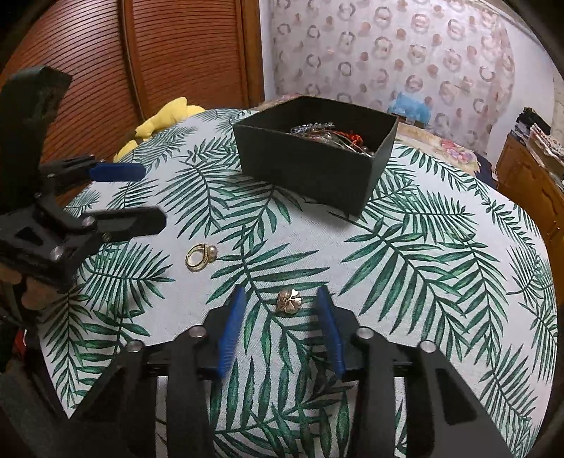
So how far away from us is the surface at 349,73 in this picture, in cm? 147.5 centimeters or so.
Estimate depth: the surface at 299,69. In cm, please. The camera is 167.0 centimeters from the surface at 299,69.
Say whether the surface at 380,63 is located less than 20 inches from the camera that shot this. No
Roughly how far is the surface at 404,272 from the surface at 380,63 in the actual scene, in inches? Approximately 80.4 inches.
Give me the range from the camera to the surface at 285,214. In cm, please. Estimated at 17.7 centimeters.
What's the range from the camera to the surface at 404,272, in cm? Roughly 13.5 centimeters from the viewpoint.
